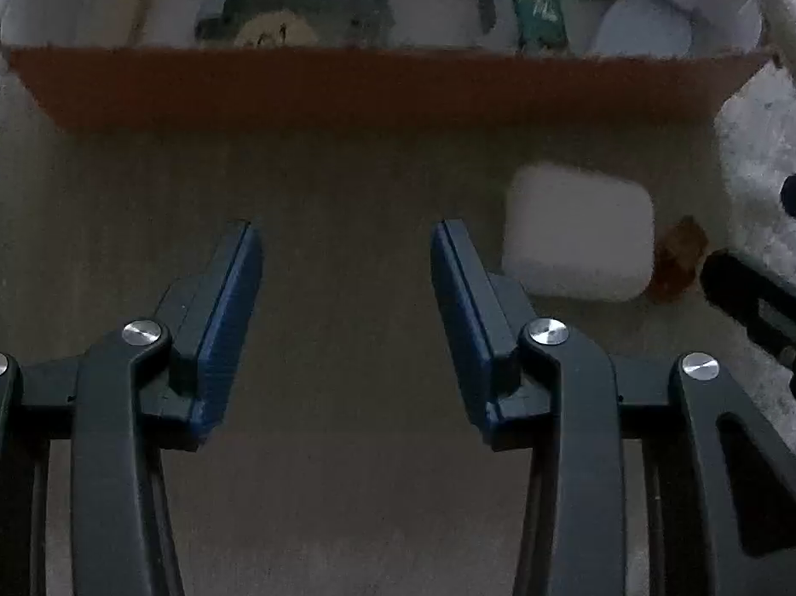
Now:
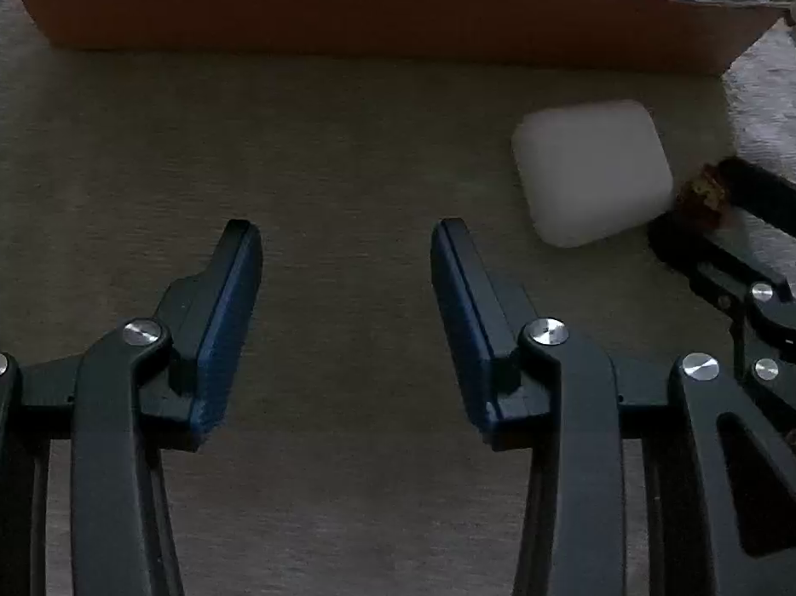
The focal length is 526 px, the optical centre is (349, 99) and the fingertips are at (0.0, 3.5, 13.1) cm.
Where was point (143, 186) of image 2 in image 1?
[143, 262]
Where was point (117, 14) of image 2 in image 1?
[113, 100]
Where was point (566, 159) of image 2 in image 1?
[553, 222]
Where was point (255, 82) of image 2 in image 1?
[248, 157]
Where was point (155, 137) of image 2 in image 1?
[153, 215]
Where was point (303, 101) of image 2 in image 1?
[294, 174]
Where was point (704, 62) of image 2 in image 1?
[691, 112]
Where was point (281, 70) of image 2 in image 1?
[273, 145]
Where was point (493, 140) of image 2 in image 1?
[479, 203]
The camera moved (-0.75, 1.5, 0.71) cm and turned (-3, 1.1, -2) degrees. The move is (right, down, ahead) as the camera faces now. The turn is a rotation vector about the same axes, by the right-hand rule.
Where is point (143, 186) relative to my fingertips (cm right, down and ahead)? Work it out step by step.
Match in image 1: (143, 262)
Lens distortion: too large to triangulate
Estimated depth ≈ 14.5 cm
Right of the camera ≈ -6.1 cm
Down from the camera ≈ 2.6 cm
Offset = (right, down, depth) - fingertips = (-6.1, 2.6, 14.5) - (0.0, 3.5, 13.1) = (-6.1, -0.9, 1.4) cm
Is that point where the fingertips would close? no
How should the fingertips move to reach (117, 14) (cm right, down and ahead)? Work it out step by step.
Match in image 1: (113, 100)
Lens distortion: too large to triangulate
Estimated depth ≈ 14.4 cm
Right of the camera ≈ -6.9 cm
Down from the camera ≈ -2.5 cm
Offset = (right, down, depth) - fingertips = (-6.9, -2.5, 14.4) - (0.0, 3.5, 13.1) = (-6.9, -6.0, 1.3) cm
Is that point where the fingertips would close? no
